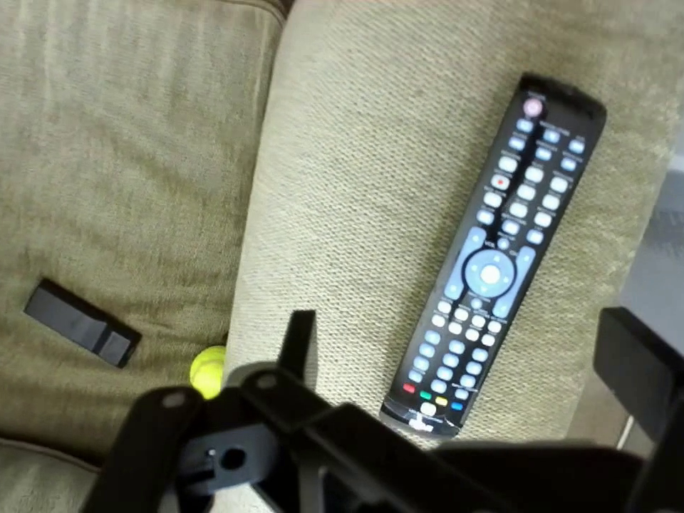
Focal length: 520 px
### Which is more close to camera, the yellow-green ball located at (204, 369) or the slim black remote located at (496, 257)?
The slim black remote

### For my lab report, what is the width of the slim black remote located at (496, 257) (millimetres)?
47 mm

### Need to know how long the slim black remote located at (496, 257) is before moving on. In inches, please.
8.2 in

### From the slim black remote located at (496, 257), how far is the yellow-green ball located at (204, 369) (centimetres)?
43.5 cm

